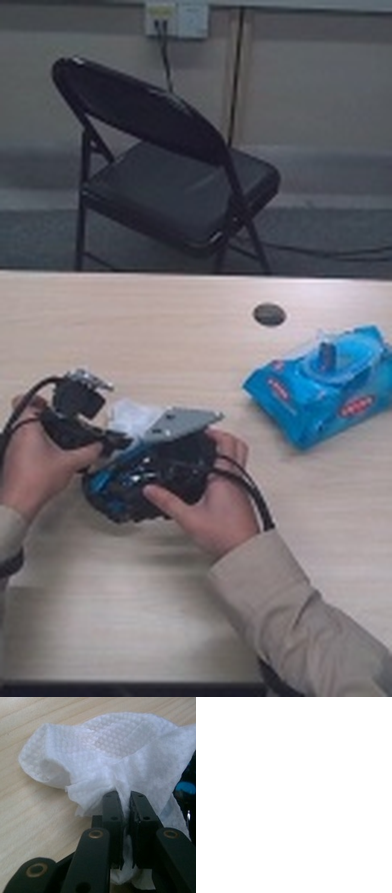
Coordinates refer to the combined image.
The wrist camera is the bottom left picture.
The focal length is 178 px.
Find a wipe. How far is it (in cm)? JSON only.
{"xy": [113, 754], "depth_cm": 10.3}
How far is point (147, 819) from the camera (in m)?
0.068
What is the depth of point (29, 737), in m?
0.119
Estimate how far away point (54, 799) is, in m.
0.110
